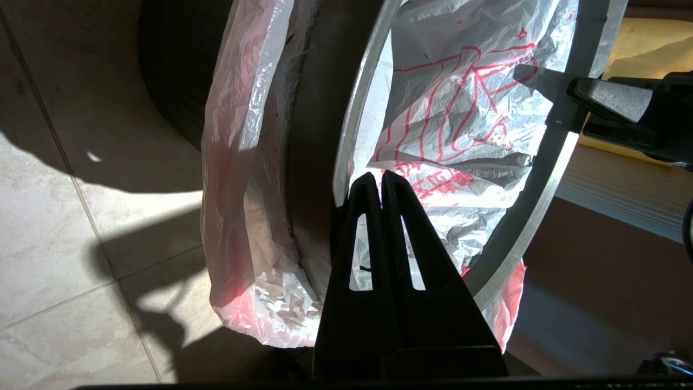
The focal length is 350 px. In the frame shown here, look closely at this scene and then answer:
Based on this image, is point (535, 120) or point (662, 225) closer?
point (535, 120)

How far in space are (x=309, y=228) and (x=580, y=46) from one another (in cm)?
22.4

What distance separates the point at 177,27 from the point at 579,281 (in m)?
1.23

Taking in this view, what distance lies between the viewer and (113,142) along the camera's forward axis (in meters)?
0.31

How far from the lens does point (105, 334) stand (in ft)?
1.22

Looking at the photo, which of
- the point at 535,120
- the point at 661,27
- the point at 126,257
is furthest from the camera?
the point at 661,27

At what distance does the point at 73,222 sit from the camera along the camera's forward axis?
0.31 m

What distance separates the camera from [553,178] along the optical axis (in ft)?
0.83

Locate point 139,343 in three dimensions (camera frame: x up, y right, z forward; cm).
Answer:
(-17.0, -24.2, 40.5)

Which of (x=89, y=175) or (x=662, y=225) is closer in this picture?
(x=89, y=175)

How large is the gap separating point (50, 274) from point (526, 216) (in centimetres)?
40.8

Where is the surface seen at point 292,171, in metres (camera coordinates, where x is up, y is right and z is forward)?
(0.008, -0.018, 0.114)

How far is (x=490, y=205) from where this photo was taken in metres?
0.25

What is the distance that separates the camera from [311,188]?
112 mm

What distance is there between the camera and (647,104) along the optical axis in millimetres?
224

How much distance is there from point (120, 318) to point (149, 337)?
49 millimetres

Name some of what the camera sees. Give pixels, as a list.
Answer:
- bin (316,136)

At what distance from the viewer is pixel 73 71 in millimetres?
268
